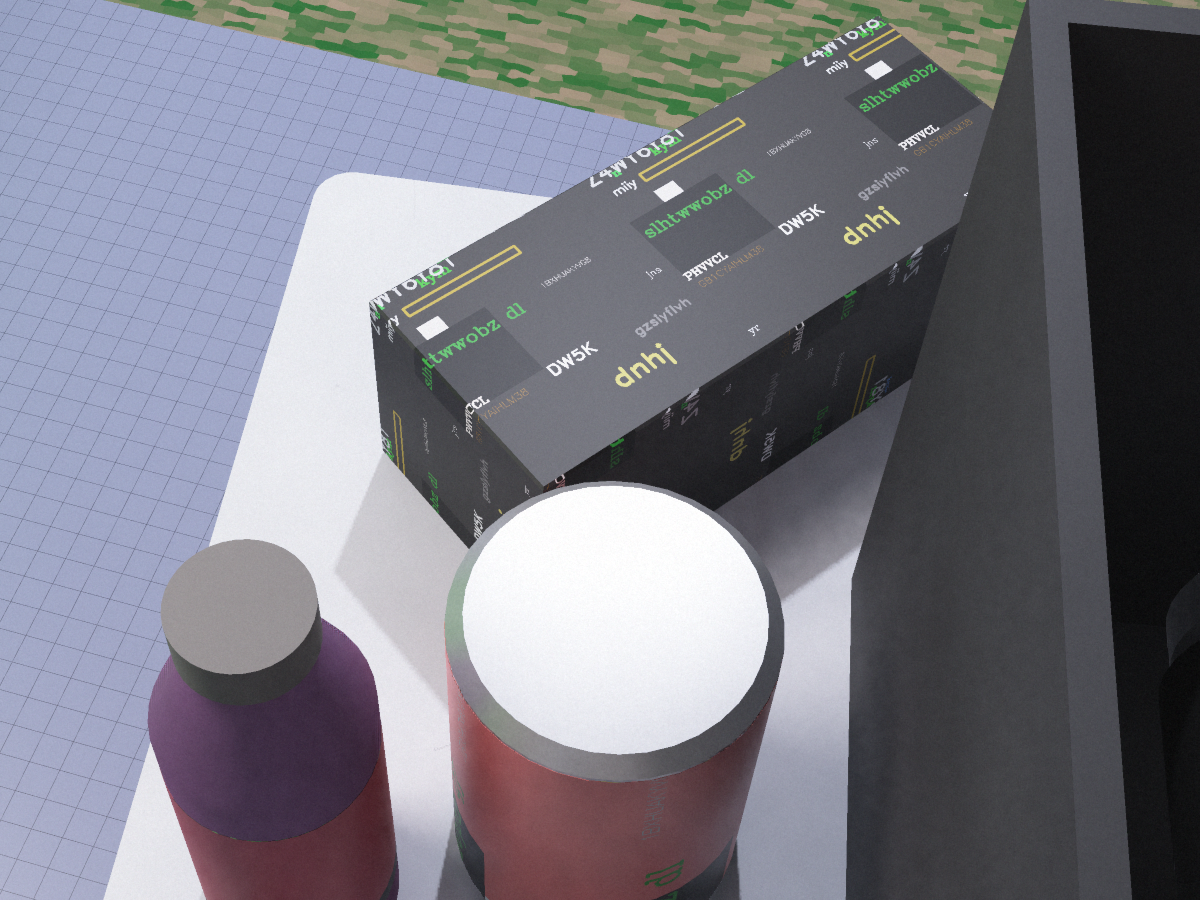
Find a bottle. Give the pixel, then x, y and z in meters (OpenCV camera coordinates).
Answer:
(270, 734), at (-0.066, 0.057, 0.372)

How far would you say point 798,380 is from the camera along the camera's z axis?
0.522 m

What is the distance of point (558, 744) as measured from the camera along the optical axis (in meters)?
0.384

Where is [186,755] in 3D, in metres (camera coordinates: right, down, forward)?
(-0.084, 0.062, 0.379)

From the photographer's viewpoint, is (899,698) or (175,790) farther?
(899,698)

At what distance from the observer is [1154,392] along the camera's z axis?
0.442 m

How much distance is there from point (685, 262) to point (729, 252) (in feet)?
0.042

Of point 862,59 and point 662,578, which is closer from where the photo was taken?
point 662,578

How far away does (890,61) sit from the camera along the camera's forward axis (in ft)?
1.824

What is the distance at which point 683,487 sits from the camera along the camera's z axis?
20.50 inches

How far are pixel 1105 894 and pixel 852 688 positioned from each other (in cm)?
25.7

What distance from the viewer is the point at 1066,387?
0.303m

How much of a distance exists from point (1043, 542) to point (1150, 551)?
8.49 inches

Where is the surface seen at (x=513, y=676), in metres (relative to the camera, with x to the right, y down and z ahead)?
(-0.018, 0.048, 0.392)

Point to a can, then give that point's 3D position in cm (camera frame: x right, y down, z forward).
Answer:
[607,694], at (0.2, 5.1, 39.1)

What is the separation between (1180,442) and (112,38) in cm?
39.3

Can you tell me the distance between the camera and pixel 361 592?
1.733 ft

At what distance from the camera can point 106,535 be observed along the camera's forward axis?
0.535 meters

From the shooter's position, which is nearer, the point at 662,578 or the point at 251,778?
the point at 251,778
